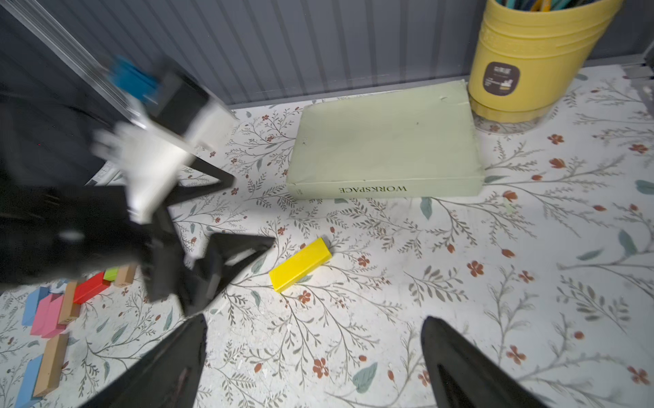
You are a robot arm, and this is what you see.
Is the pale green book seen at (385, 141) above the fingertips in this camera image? Yes
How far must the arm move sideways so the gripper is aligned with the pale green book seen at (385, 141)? Right: 4.0 inches
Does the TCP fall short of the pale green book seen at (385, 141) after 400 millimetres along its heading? No
